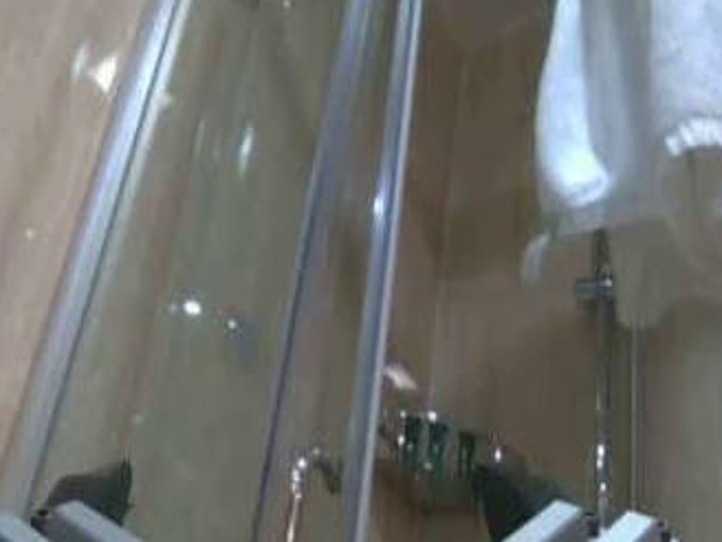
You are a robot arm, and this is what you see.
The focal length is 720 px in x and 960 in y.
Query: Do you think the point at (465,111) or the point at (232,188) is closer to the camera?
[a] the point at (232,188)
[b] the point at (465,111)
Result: a
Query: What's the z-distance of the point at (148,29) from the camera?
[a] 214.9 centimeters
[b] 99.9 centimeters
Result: b
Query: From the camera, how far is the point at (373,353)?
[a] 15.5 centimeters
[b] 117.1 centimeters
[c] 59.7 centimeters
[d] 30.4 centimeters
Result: c
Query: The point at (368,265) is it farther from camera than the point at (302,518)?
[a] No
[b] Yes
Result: b
